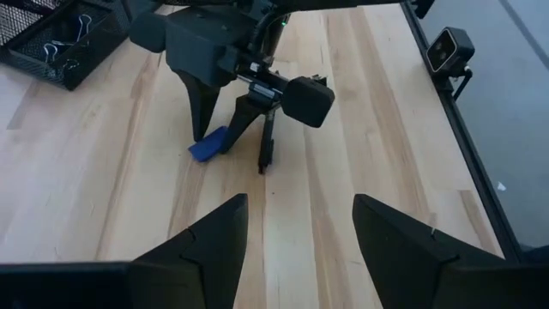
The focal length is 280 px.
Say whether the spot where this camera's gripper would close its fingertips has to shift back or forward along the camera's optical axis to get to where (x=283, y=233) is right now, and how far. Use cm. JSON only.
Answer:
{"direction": "forward", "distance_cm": 14.9}

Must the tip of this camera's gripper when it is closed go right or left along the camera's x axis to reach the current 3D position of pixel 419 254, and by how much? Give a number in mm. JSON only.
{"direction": "right", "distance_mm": 23}

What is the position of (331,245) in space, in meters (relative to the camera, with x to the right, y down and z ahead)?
(0.051, 0.083, 0.259)

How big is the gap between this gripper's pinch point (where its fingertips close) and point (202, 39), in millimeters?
160

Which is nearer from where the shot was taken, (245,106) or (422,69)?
(245,106)

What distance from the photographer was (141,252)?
0.235m

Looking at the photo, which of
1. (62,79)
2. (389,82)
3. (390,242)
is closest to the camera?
(390,242)

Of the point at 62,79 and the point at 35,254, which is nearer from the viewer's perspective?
the point at 35,254

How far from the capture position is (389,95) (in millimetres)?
364

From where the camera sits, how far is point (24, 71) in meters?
0.297

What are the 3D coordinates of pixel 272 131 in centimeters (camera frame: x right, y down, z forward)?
(-0.5, -2.9, 31.2)

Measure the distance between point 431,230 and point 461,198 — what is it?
11.16 inches

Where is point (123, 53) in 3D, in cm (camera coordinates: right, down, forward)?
(-19.0, -12.8, 33.9)

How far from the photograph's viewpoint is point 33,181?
0.252 meters

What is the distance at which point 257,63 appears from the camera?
0.230m

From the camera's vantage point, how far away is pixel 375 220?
8.7 cm

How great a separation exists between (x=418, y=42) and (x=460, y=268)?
1.517 feet

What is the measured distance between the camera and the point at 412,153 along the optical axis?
32.4 cm

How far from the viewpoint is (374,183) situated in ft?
0.974

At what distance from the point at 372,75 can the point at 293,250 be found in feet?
0.858

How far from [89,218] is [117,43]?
0.733 feet

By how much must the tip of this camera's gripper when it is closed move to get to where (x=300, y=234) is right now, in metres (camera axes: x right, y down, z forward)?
(0.012, 0.054, 0.151)

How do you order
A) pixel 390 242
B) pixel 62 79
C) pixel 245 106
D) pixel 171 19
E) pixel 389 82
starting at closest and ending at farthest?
pixel 390 242 → pixel 171 19 → pixel 245 106 → pixel 62 79 → pixel 389 82

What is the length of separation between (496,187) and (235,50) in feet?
1.120

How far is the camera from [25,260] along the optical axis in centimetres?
22.1

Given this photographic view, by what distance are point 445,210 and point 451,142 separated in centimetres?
9.5

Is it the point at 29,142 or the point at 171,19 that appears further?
the point at 29,142
